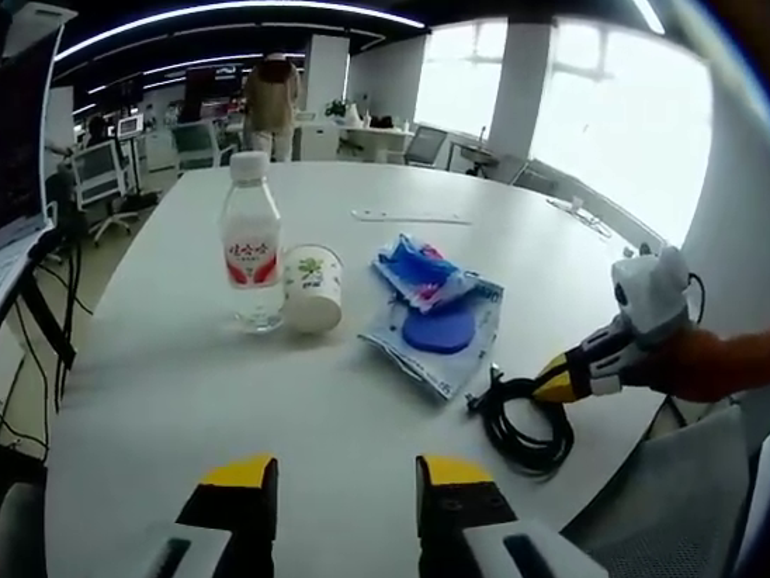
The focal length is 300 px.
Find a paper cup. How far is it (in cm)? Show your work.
Position in the image: (312, 267)
Edges: (285, 288), (341, 289)
Span in the image = √((341 - 285)² + (289 - 288)²) = 56 px
Real span ≈ 5.5 cm
Distance from the camera = focal length × real span / span in the image = 300 × 5.5 / 56 = 29.5 cm
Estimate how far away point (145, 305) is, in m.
0.31
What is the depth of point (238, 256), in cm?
23.2
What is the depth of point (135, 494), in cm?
15.6
